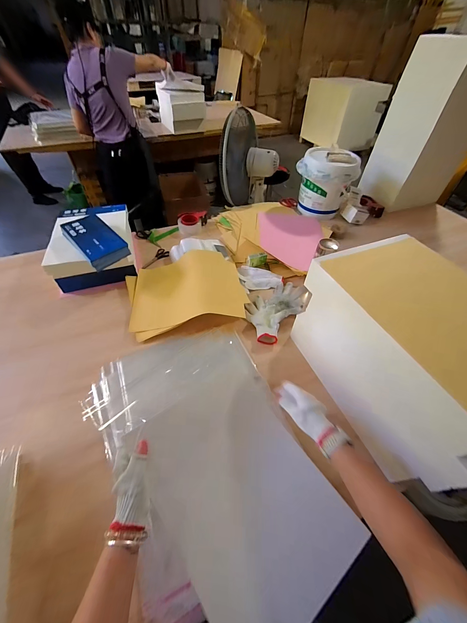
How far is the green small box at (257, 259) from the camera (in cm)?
96.3
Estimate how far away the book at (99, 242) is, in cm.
83.7
